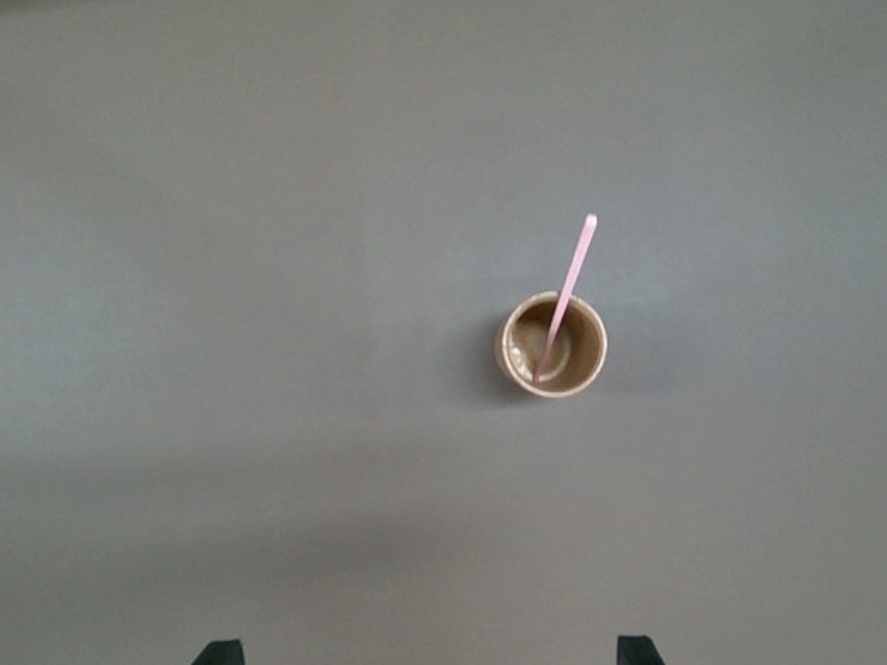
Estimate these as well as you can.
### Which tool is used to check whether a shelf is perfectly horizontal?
A spirit level

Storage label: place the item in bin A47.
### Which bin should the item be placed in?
Bin A47

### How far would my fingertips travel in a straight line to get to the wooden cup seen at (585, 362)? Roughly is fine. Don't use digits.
Seventeen inches.

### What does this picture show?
It shows a plain grey surface seen from above, with a brown cup holding a slim pink utensil and two dark gripper tips at the bottom edge.

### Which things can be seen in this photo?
A round brown cup, a thin pink stick or handle, a plain grey surface and two dark gripper tips are in view.

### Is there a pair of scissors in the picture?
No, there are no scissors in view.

